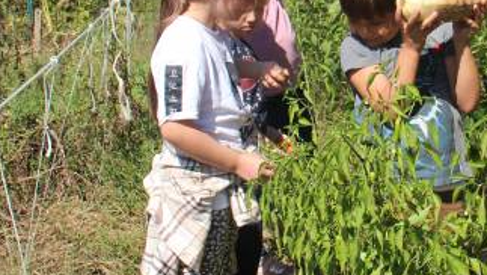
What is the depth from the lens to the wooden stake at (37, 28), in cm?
507.4
